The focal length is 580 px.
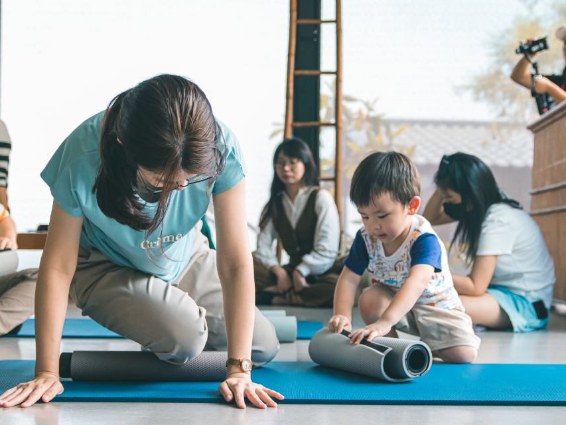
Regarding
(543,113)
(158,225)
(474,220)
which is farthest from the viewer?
(543,113)

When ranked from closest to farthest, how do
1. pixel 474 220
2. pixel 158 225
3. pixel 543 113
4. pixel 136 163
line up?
pixel 136 163, pixel 158 225, pixel 474 220, pixel 543 113

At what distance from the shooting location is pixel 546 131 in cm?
306

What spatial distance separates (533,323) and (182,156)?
1912 millimetres

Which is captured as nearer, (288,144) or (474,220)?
(474,220)

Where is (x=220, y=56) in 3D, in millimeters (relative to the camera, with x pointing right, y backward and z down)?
(-424, -3925, -1058)

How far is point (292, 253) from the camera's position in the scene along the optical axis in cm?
336

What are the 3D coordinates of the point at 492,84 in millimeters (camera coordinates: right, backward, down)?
(1390, -3796, -854)

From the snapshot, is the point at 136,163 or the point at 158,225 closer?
the point at 136,163

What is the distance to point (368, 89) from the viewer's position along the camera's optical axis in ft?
12.7

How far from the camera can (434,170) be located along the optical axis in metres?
3.94

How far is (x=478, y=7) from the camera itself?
381 cm

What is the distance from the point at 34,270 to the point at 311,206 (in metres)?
1.58

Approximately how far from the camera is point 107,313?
1.34 m

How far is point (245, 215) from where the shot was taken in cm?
121

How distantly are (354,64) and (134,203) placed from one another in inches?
119

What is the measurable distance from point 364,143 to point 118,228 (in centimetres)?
292

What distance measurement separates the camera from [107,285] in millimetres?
1340

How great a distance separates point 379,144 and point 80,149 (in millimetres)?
3038

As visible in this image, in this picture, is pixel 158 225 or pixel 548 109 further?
pixel 548 109

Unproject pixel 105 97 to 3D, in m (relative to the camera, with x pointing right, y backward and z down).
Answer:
(-1.24, -4.06, -0.81)

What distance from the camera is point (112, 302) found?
1.33m

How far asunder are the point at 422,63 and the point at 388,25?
0.34 meters
